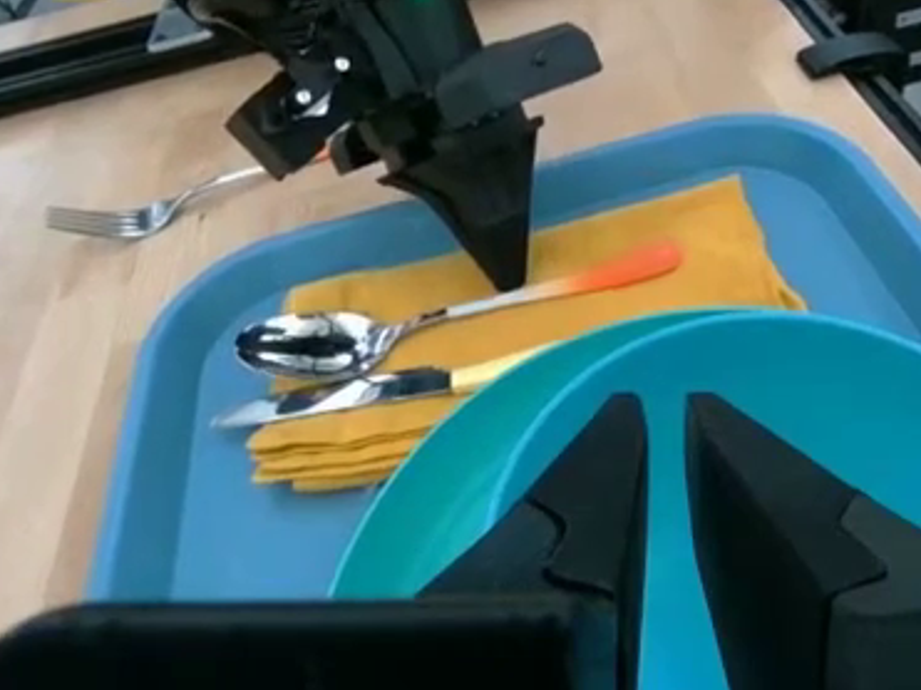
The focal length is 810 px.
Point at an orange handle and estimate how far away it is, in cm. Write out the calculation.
Position in the image: (654, 259)
Edges: (568, 288), (681, 250)
Size in the image = √((681 - 568)² + (288 - 250)²) = 119 px
Actual size ≈ 5.5 cm
Distance = focal length × actual size / size in the image = 810 × 5.5 / 119 = 37.4 cm
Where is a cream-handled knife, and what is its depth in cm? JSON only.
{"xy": [428, 380], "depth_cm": 34.0}
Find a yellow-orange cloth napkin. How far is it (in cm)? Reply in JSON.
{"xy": [328, 452], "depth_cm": 32.5}
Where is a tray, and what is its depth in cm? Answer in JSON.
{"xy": [207, 534], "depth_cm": 31.6}
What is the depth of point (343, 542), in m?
0.304
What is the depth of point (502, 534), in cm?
6.8
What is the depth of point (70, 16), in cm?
68.4
